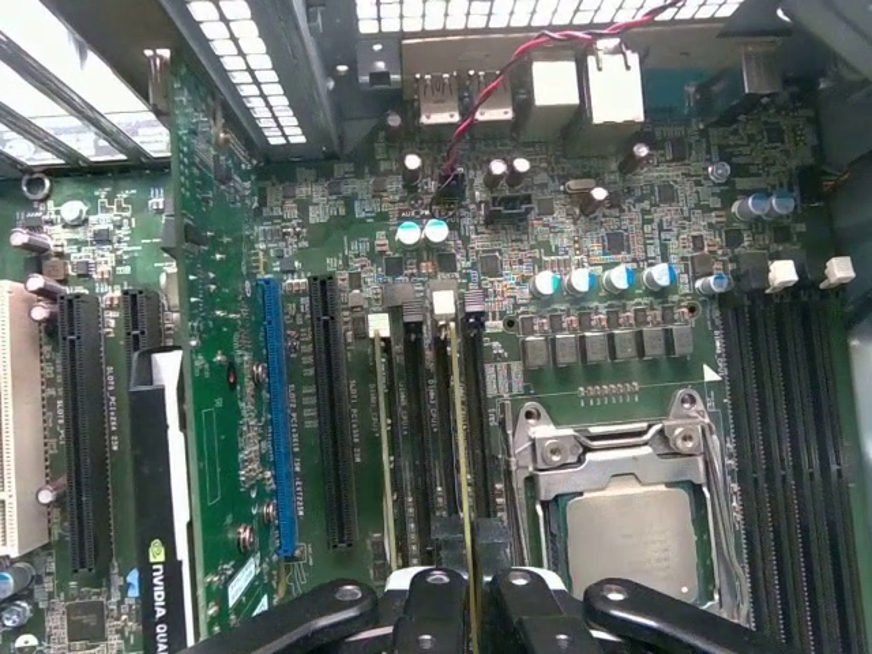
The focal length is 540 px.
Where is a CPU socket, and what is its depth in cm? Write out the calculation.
Location: (630, 526)
Edge pixels: (514, 523), (728, 504)
Size in pixels = √((728 − 514)² + (523 − 504)²) = 215 px
Actual size ≈ 7.6 cm
Distance from the camera = focal length × actual size / size in pixels = 540 × 7.6 / 215 = 19.1 cm
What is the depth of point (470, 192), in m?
0.191
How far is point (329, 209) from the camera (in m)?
0.189
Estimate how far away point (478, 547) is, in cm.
12.9
